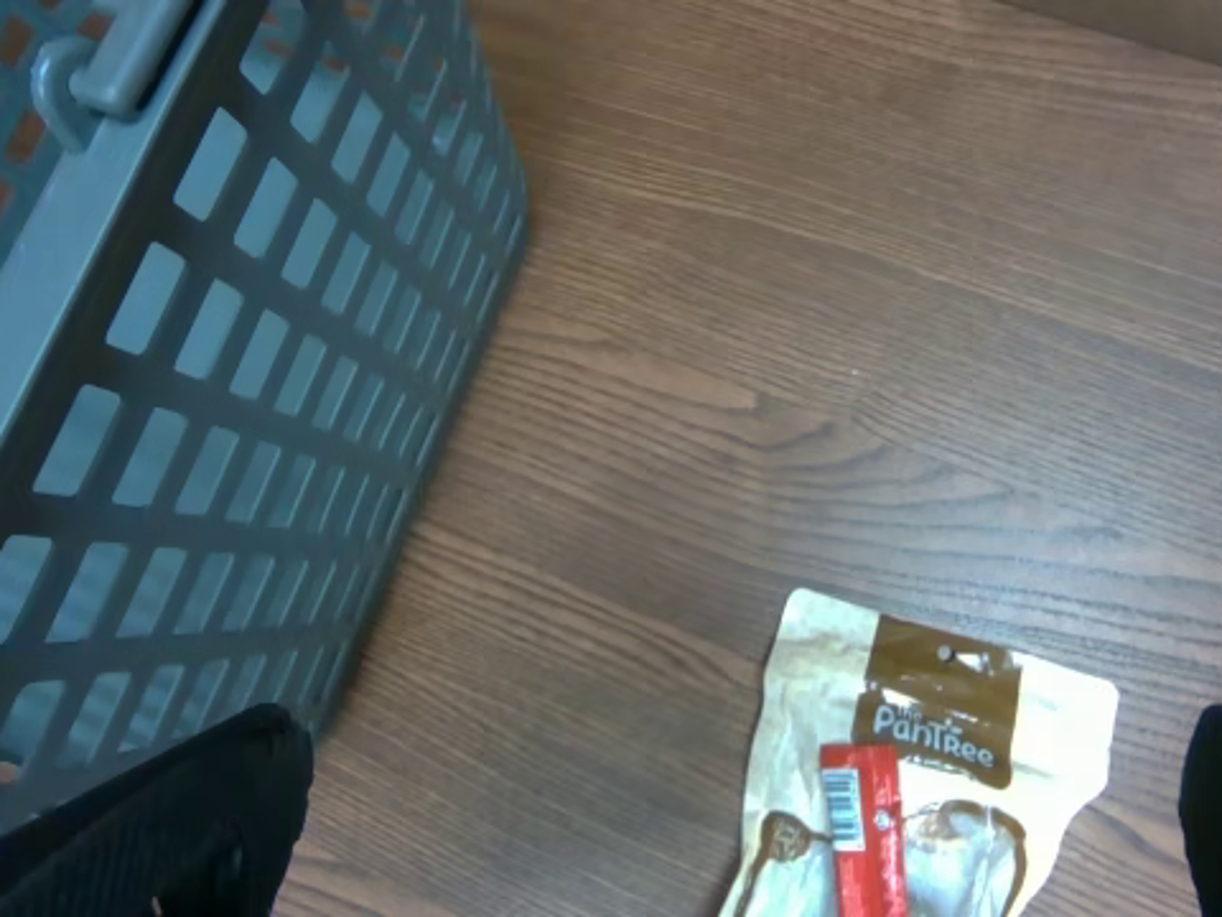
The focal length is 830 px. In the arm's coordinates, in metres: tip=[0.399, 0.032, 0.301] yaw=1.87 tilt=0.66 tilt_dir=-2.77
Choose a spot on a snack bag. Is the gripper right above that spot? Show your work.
Snack bag: pixel (935, 737)
Spot straight below the gripper: (761, 663)
Gap right in the image: about 0.076 m
Gap up in the image: about -0.030 m
Image right, in the arm's axes = (cos(yaw), sin(yaw)) = (cos(1.87), sin(1.87)) = (-0.295, 0.956)
Image up, in the arm's axes = (-sin(yaw), cos(yaw)) = (-0.956, -0.295)
Move = gap right * image right + gap up * image up = 0.076 * (-0.295, 0.956) + (-0.030) * (-0.956, -0.295) = (0.006, 0.082) m
New position = tip + move = (0.399, 0.032) + (0.006, 0.082) = (0.405, 0.114) m
Length of the move = sqrt(0.006^2 + 0.082^2) = 0.082 m
Lined up (within 0.02 m)? 0.082 >= 0.02, so no
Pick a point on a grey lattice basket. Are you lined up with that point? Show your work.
Grey lattice basket: pixel (215, 317)
Spot straight below the gripper: (761, 663)
Gap right in the image: about -0.140 m
Gap up in the image: about 0.092 m
Image right, in the arm's axes = (cos(yaw), sin(yaw)) = (cos(1.87), sin(1.87)) = (-0.295, 0.956)
Image up, in the arm's axes = (-sin(yaw), cos(yaw)) = (-0.956, -0.295)
Move = gap right * image right + gap up * image up = -0.140 * (-0.295, 0.956) + 0.092 * (-0.956, -0.295) = (-0.047, -0.161) m
New position = tip + move = (0.399, 0.032) + (-0.047, -0.161) = (0.352, -0.129) m
Length of the move = sqrt((-0.047)^2 + (-0.161)^2) = 0.168 m
Lined up (within 0.02 m)? 0.168 >= 0.02, so no
